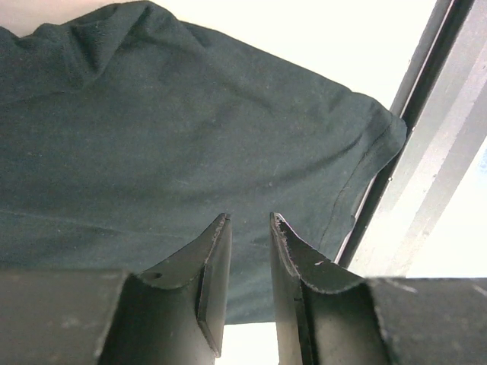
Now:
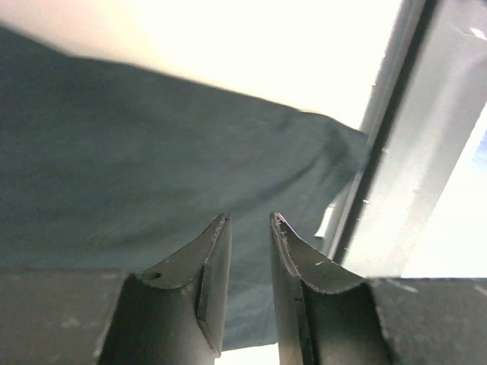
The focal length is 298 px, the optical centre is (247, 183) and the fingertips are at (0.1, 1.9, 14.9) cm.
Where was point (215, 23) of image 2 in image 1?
out of view
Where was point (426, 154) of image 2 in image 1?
[449, 140]
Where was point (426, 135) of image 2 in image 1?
[450, 120]
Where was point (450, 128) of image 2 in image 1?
[472, 116]
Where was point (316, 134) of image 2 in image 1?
[362, 113]
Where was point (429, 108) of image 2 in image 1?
[456, 92]
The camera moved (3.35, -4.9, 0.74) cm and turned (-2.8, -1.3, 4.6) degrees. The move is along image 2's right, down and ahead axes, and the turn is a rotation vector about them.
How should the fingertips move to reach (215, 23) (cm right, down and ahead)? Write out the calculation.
In image 1: out of view, so can't triangulate
Estimated depth ≈ 15.8 cm
Right of the camera = (x - centre x) × depth / focal length = (215 - 247) × 15.8 / 298 = -1.7 cm
Down from the camera = (y - centre y) × depth / focal length = (23 - 183) × 15.8 / 298 = -8.5 cm
From the fingertips = (right, down, depth) - fingertips = (-1.7, -8.5, 15.8) - (0.1, 1.9, 14.9) = (-1.8, -10.4, 0.9) cm
If I closed now, would that point be between the fingertips? no
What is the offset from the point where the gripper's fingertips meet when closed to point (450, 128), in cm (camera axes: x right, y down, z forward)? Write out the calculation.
In image 1: (472, 116)
Lens distortion: small
Without the rotation = (472, 116) rotated by (2.8, 1.3, -4.6) degrees = (479, 80)
Parallax in y = 80 - 128 = -48 px
Pixels from centre = 80 - 183 = -103 px
Depth = (focal length × move down - pixels from centre × move ahead) / parallax = (298 × (-4.9) - (-103) × 0.74) / (-48) = (-1460.2 - (-76.22)) / (-48) = -1383.98 / (-48) = 28.8 cm
Right of the camera ≈ 19.9 cm
Down from the camera ≈ -5.3 cm
From the fingertips = (right, down, depth) - fingertips = (19.9, -5.3, 28.8) - (0.1, 1.9, 14.9) = (19.8, -7.2, 13.9) cm
If I closed now, would that point be between the fingertips? no
